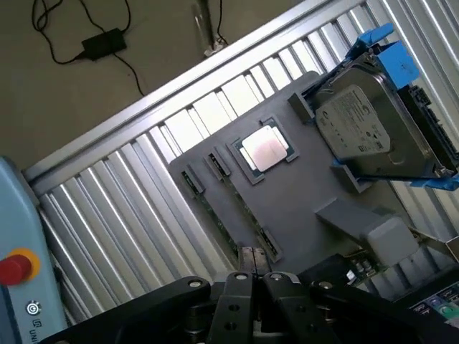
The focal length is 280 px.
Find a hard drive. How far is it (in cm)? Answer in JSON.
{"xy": [373, 122], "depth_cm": 21.6}
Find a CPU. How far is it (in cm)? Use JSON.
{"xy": [265, 150], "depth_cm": 31.6}
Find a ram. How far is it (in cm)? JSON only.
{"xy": [218, 221], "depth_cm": 33.2}
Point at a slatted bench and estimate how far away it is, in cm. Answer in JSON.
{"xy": [144, 194], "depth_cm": 34.3}
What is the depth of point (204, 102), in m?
0.337
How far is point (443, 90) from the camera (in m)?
0.335
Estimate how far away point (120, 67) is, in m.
1.158
